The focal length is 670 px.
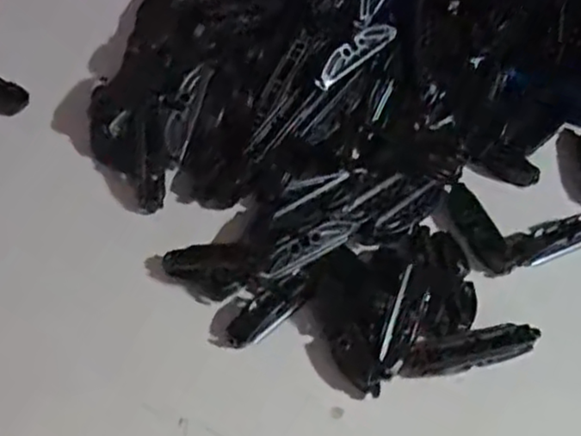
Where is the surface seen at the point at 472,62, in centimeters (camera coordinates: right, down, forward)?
(13.9, -11.9, 50.6)

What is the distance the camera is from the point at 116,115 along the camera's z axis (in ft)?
1.61

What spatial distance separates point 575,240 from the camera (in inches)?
17.98

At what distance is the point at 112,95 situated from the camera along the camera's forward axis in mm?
494

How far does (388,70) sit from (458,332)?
20.4 centimetres

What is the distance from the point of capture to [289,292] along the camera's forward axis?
419 mm

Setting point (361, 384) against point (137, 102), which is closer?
point (361, 384)

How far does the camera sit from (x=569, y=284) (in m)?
0.44

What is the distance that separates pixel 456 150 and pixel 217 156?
179mm

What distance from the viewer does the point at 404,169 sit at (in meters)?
0.49

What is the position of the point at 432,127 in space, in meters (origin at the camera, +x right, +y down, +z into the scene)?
(0.108, -0.068, 0.503)

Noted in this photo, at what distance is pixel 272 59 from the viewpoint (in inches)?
19.62

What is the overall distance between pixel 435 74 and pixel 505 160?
84mm

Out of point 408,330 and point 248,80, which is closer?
point 408,330

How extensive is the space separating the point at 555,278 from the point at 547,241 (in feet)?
0.09

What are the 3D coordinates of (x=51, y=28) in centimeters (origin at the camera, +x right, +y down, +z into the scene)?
(-20.8, -16.5, 59.6)

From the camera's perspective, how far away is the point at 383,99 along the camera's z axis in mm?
496

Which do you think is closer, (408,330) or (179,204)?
(408,330)

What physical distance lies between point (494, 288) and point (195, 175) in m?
0.22

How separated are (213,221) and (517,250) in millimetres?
211

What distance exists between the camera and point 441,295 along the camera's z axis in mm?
423
